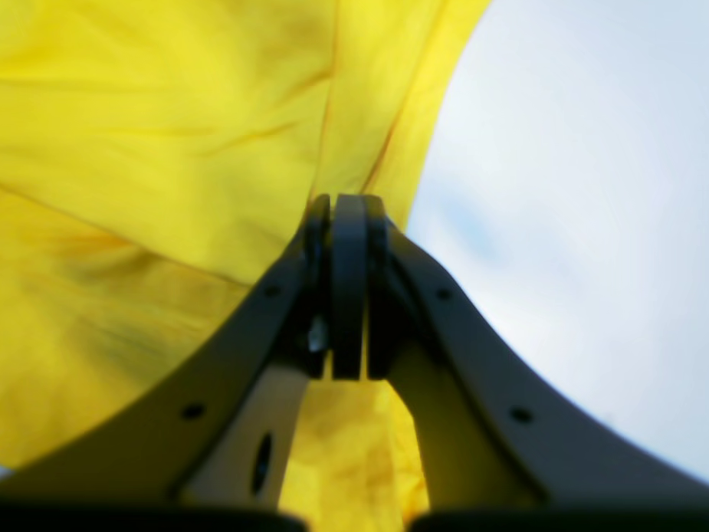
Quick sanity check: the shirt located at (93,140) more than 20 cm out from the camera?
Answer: no
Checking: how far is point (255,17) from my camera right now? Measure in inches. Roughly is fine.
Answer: 6 in
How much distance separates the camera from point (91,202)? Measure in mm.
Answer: 152 mm
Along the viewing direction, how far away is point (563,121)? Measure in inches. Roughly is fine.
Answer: 6 in
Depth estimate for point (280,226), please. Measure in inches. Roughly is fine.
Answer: 6 in
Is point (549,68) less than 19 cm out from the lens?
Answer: yes
